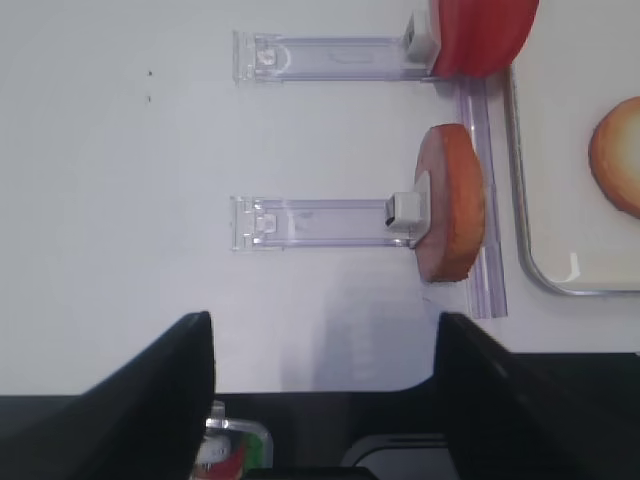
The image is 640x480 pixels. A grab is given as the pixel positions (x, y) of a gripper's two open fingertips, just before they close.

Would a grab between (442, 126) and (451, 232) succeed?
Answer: No

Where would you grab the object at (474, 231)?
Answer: [[406, 182], [489, 177]]

